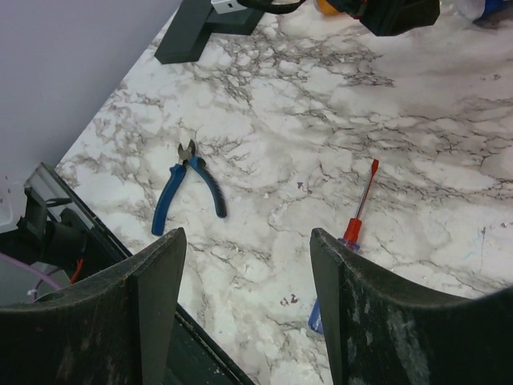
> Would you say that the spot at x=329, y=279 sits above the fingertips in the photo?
no
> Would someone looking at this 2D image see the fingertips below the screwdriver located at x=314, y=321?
no
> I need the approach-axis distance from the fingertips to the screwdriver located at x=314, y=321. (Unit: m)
0.022
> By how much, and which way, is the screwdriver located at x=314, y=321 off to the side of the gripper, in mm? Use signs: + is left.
-60
